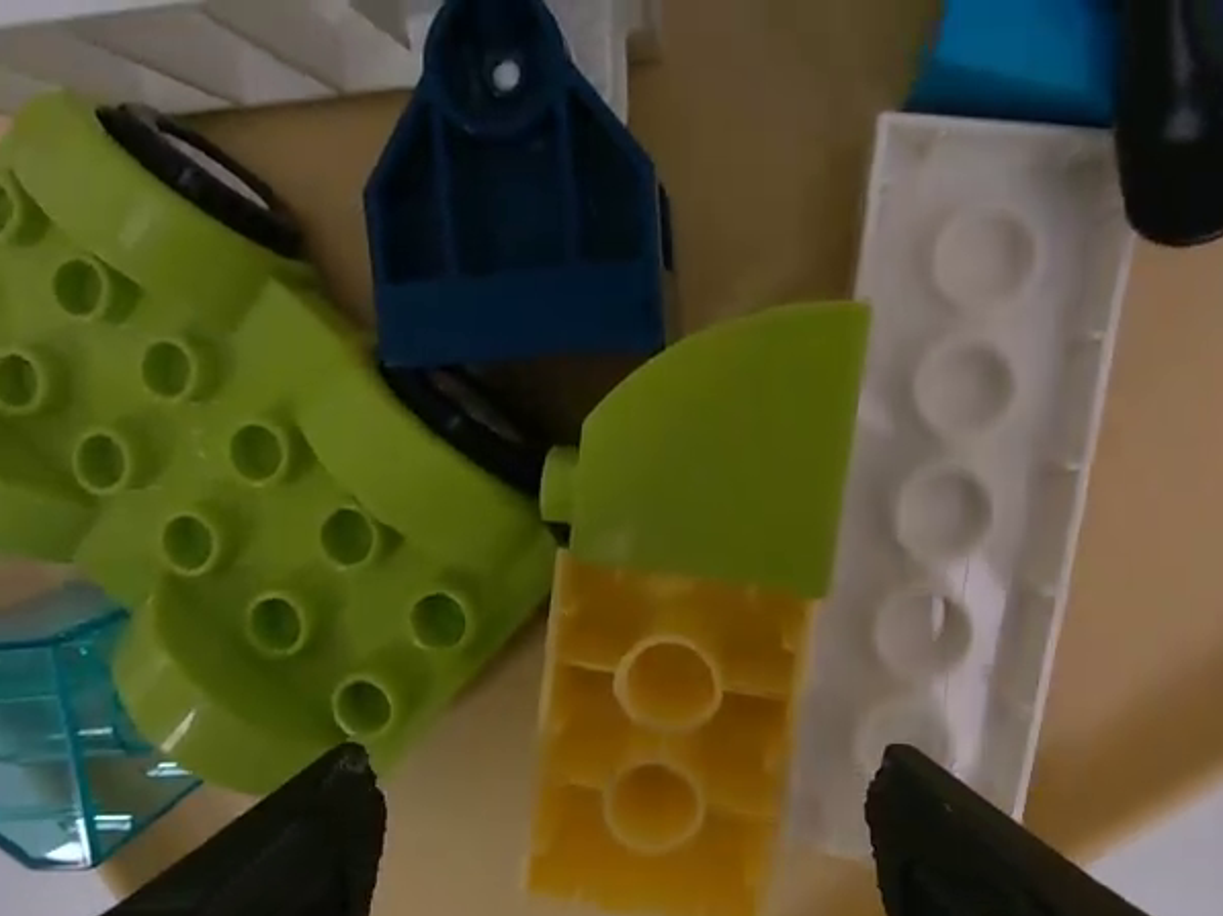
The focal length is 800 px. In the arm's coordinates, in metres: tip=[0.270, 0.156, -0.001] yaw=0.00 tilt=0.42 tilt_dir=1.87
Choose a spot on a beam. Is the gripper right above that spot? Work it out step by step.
Beam: at (949, 515)
Going straight down, the gripper lands at: (647, 707)
Gap right in the picture ≈ 0.041 m
Gap up in the picture ≈ 0.032 m
Picture right, in the arm's axes = (cos(yaw), sin(yaw)) = (cos(0.00), sin(0.00)) = (1.000, 0.000)
Picture up, in the arm's axes = (-sin(yaw), cos(yaw)) = (0.000, 1.000)
Move = gap right × picture right + gap up × picture up = 0.041 × (1.000, 0.000) + 0.032 × (0.000, 1.000) = (0.041, 0.032) m
Target = tip + move = (0.270, 0.156) + (0.041, 0.032) = (0.311, 0.188) m
Length of the move = √(0.041² + 0.032²) = 0.052 m
Lined up (within 0.02 m)? 0.052 ≥ 0.02, so no
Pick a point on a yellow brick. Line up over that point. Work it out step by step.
Yellow brick: at (652, 871)
Going straight down, the gripper lands at: (647, 707)
Gap right in the picture ≈ 0.003 m
Gap up in the picture ≈ -0.012 m
Picture right, in the arm's axes = (cos(yaw), sin(yaw)) = (cos(0.00), sin(0.00)) = (1.000, 0.000)
Picture up, in the arm's axes = (-sin(yaw), cos(yaw)) = (0.000, 1.000)
Move = gap right × picture right + gap up × picture up = 0.003 × (1.000, 0.000) + (-0.012) × (0.000, 1.000) = (0.003, -0.012) m
Target = tip + move = (0.270, 0.156) + (0.003, -0.012) = (0.273, 0.144) m
Length of the move = √(0.003² + (-0.012)²) = 0.012 m
Lined up to begin with (within 0.02 m)? 0.012 < 0.02, so yes
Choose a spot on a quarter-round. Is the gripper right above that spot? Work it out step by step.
Quarter-round: at (734, 439)
Going straight down, the gripper lands at: (647, 707)
Gap right in the picture ≈ 0.013 m
Gap up in the picture ≈ 0.041 m
Picture right, in the arm's axes = (cos(yaw), sin(yaw)) = (cos(0.00), sin(0.00)) = (1.000, 0.000)
Picture up, in the arm's axes = (-sin(yaw), cos(yaw)) = (0.000, 1.000)
Move = gap right × picture right + gap up × picture up = 0.013 × (1.000, 0.000) + 0.041 × (0.000, 1.000) = (0.013, 0.041) m
Target = tip + move = (0.270, 0.156) + (0.013, 0.041) = (0.283, 0.197) m
Length of the move = √(0.013² + 0.041²) = 0.043 m
Lined up (within 0.02 m)? 0.043 ≥ 0.02, so no
